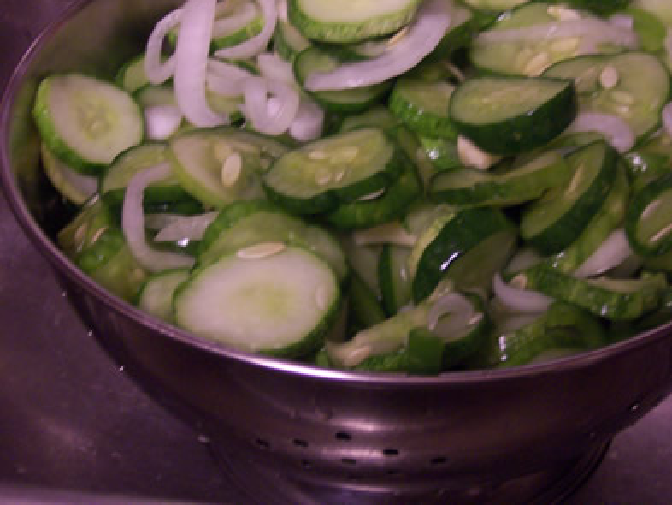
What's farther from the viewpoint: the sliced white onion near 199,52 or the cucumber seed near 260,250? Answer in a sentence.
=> Of the sliced white onion near 199,52 and the cucumber seed near 260,250, the more remote from the camera is the sliced white onion.
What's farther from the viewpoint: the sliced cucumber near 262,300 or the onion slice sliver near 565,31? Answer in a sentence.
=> Of the sliced cucumber near 262,300 and the onion slice sliver near 565,31, the more remote from the camera is the onion slice sliver.
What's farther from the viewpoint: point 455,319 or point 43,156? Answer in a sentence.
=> Of point 455,319 and point 43,156, the more remote from the camera is point 43,156.
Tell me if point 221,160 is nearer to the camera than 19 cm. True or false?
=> False.
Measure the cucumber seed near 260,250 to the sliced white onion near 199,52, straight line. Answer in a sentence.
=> The segment joining the cucumber seed near 260,250 and the sliced white onion near 199,52 has a length of 10.2 cm.
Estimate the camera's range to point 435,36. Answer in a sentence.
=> The depth of point 435,36 is 41.7 cm.
